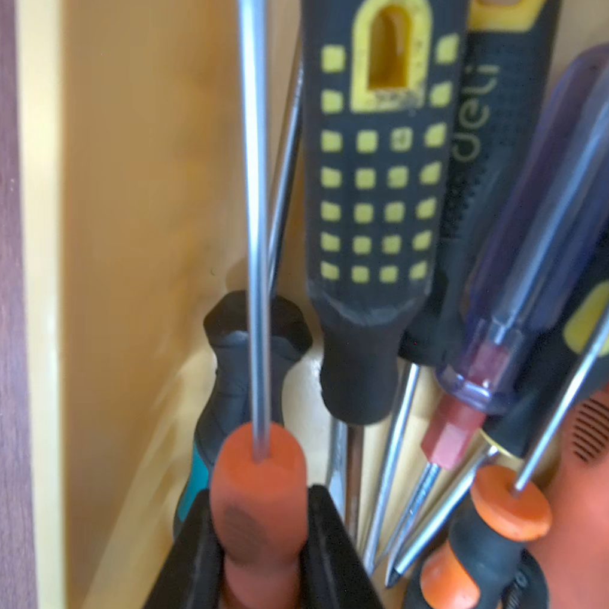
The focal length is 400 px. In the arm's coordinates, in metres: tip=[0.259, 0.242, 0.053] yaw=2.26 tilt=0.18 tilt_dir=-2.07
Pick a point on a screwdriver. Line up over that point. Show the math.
Screwdriver: pixel (258, 465)
Where the gripper would land: (267, 514)
Offset right in the image ≈ -0.002 m
Offset up in the image ≈ 0.025 m
Image right, in the arm's axes = (cos(yaw), sin(yaw)) = (cos(2.26), sin(2.26)) = (-0.636, 0.772)
Image up, in the arm's axes = (-sin(yaw), cos(yaw)) = (-0.772, -0.636)
Move = offset right × image right + offset up × image up = -0.002 × (-0.636, 0.772) + 0.025 × (-0.772, -0.636) = (-0.018, -0.017) m
Target = tip + move = (0.259, 0.242) + (-0.018, -0.017) = (0.241, 0.225) m
Length of the move = √((-0.018)² + (-0.017)²) = 0.025 m
Lined up before the move (within 0.02 m)? 0.025 ≥ 0.02, so no
